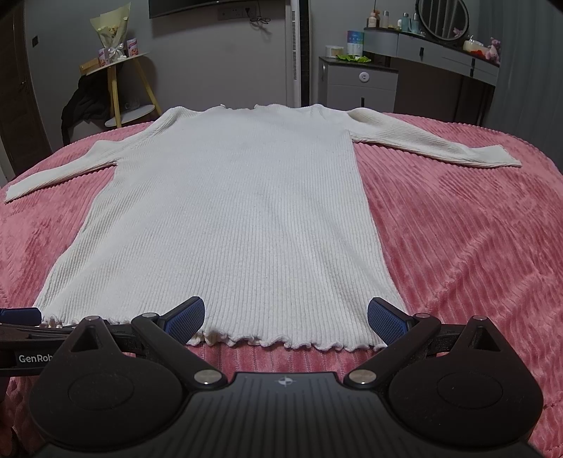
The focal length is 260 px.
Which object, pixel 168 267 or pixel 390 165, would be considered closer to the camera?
pixel 168 267

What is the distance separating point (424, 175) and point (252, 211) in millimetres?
229

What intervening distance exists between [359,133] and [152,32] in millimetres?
1918

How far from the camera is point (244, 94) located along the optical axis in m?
1.74

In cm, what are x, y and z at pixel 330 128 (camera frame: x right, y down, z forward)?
(7.8, -17.8, 40.1)

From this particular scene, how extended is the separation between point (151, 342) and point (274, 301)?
0.386 ft

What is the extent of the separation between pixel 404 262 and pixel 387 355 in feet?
0.54

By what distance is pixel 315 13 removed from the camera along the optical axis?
4.054 feet

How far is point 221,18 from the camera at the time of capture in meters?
1.30

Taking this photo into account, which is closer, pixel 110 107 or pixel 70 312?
pixel 70 312

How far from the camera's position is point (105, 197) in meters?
0.28

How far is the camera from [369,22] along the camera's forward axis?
1.21m

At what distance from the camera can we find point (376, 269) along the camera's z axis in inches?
7.80

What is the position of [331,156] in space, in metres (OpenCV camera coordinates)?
(0.060, -0.101, 0.316)

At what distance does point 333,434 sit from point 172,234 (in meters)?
0.23

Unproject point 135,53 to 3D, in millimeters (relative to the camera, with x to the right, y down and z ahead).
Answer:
(-934, -1162, 1153)

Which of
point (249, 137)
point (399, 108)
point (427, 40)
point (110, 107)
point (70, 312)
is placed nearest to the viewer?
point (70, 312)

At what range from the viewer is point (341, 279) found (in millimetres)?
191

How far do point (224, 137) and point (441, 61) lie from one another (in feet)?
5.08

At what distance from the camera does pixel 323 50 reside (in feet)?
4.64

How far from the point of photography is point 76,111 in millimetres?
1254

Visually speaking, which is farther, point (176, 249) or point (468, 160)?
point (468, 160)

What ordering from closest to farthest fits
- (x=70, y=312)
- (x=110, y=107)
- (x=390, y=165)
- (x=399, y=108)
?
(x=70, y=312), (x=390, y=165), (x=110, y=107), (x=399, y=108)
